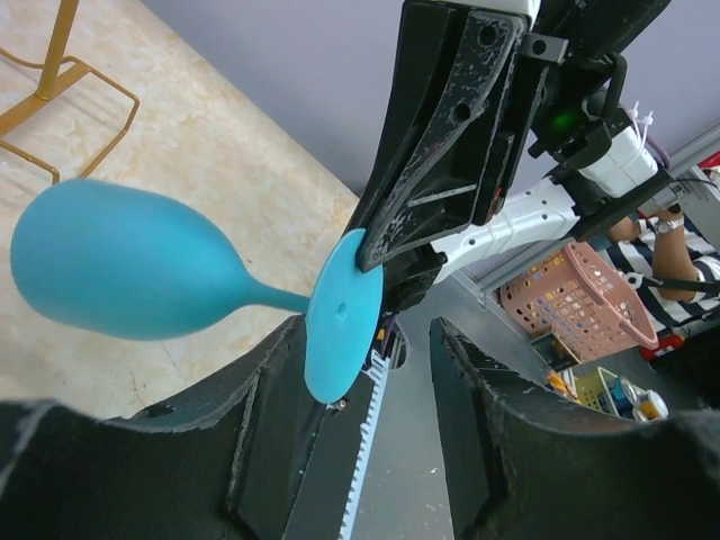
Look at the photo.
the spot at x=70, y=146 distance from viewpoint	426 millimetres.
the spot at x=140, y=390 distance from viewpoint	350 millimetres.
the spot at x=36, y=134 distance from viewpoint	409 millimetres.
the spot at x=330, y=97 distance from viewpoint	713 millimetres.
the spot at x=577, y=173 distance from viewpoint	518 millimetres.
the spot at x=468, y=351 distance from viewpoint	109 millimetres.
